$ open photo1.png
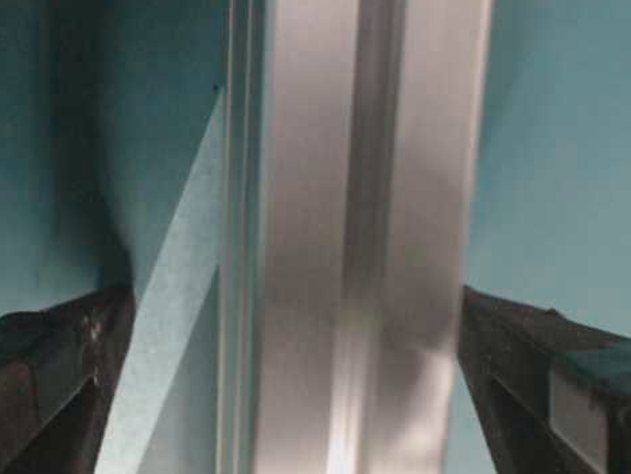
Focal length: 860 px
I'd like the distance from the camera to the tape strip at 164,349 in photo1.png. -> Roughly 0.175 meters.
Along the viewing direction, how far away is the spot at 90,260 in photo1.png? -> Approximately 0.168 meters.
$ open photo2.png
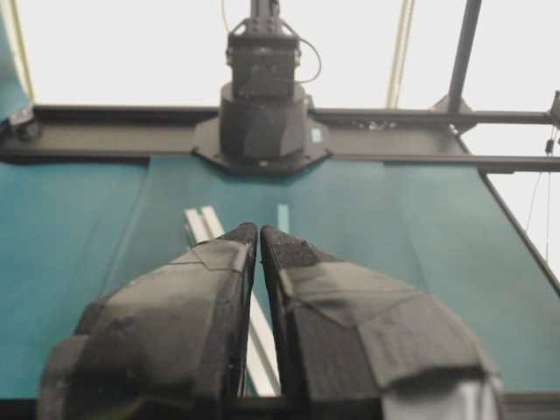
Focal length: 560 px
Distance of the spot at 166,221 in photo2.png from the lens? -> Roughly 0.700 meters.
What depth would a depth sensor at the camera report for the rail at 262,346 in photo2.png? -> About 0.493 meters.
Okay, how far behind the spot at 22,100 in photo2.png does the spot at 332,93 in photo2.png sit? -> I'd say 0.170 meters.
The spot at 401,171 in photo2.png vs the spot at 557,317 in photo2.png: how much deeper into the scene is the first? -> The spot at 401,171 in photo2.png is 0.278 meters farther back.
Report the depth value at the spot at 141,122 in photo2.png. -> I'd say 0.980 meters.
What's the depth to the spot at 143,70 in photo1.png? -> About 0.161 meters from the camera.
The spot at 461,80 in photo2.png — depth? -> The spot at 461,80 in photo2.png sits about 0.981 meters away.
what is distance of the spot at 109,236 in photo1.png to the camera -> 0.167 meters or so.
